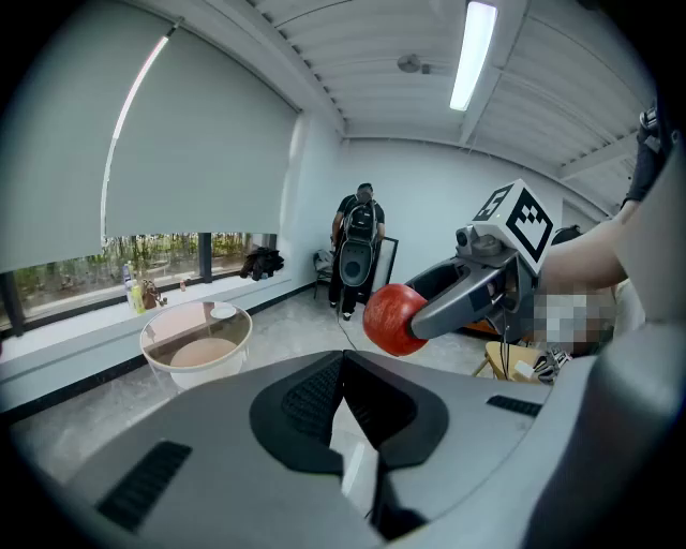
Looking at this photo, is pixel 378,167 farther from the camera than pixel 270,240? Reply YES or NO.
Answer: YES
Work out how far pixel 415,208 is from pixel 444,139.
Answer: 1.33 metres
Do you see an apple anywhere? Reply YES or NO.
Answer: YES
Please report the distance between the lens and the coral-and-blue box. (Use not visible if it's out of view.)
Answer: not visible
